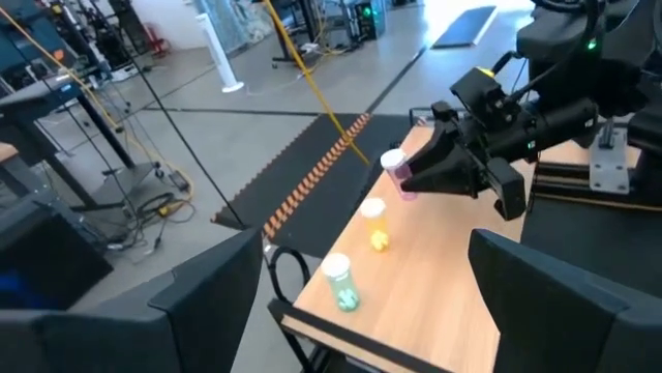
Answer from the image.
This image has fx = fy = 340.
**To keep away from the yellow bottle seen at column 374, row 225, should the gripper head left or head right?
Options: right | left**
left

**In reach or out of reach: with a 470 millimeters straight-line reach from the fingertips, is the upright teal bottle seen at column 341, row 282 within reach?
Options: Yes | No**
Yes

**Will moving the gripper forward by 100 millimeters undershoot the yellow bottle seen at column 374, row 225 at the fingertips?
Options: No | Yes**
Yes

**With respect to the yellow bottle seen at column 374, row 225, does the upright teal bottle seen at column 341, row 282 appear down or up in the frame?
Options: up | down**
down

